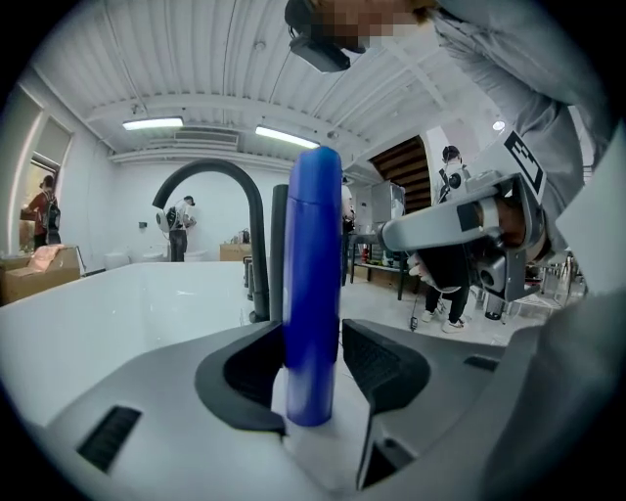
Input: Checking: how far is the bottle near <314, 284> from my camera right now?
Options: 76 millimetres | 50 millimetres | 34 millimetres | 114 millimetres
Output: 76 millimetres
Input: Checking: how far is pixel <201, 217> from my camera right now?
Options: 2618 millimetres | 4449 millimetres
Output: 2618 millimetres
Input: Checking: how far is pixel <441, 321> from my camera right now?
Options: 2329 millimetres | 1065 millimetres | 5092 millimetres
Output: 1065 millimetres
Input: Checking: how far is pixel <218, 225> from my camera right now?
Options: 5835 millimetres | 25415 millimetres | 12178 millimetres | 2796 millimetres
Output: 2796 millimetres
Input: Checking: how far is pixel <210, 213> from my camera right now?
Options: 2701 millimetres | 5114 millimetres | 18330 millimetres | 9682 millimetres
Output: 2701 millimetres
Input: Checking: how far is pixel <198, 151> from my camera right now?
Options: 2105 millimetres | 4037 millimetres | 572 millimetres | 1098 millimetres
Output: 2105 millimetres
